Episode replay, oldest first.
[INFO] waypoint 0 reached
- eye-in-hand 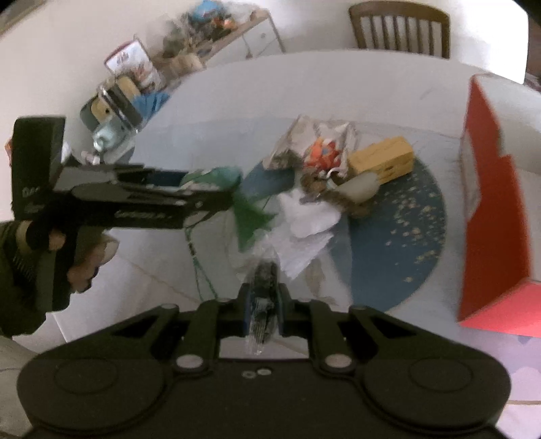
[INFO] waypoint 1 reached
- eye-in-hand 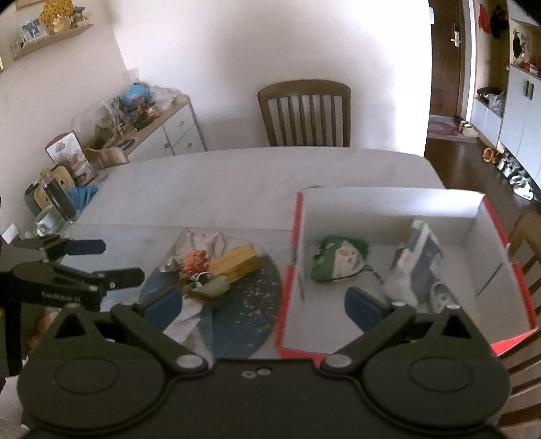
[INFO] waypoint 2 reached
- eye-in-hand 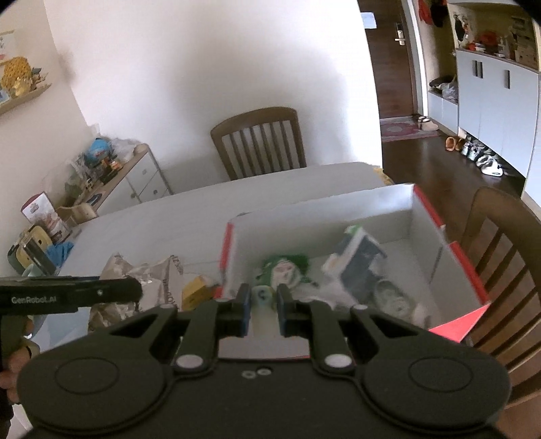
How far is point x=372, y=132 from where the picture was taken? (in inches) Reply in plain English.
Approximately 45.5 inches.
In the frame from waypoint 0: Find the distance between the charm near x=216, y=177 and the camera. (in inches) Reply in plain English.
The depth is 8.3 inches.
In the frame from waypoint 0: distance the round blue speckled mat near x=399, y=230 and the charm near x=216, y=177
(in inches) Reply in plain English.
~6.8 inches
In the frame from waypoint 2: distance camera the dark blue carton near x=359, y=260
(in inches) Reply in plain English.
It's 12.5 inches away.
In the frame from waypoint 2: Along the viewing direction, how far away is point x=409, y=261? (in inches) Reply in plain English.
Point x=409, y=261 sits about 13.3 inches away.
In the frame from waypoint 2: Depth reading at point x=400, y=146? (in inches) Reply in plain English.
Maybe 76.8 inches.
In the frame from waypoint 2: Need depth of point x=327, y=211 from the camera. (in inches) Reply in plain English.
About 13.6 inches.
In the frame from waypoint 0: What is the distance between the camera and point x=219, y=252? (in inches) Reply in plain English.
Somewhere near 10.9 inches.
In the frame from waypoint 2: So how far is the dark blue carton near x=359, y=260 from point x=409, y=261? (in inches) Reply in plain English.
About 3.7 inches apart.
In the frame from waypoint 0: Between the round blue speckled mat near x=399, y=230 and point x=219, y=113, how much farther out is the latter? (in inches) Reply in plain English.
Around 9.1 inches, I think.
